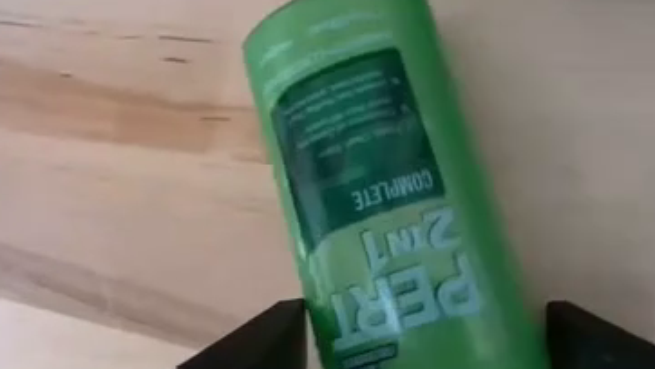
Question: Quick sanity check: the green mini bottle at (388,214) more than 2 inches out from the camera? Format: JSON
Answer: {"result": true}

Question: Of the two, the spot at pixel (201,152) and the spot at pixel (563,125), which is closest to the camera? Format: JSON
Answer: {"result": "spot at pixel (563,125)"}

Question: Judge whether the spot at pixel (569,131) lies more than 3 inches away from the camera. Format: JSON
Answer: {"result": true}

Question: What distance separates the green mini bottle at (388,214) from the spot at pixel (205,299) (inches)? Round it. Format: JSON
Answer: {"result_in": 2}

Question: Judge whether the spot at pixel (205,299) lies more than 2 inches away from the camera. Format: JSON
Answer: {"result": true}

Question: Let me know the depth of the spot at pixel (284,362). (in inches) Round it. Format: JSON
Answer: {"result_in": 3}

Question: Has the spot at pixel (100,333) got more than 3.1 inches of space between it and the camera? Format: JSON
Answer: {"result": true}

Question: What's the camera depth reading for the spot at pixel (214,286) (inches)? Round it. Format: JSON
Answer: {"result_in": 5}

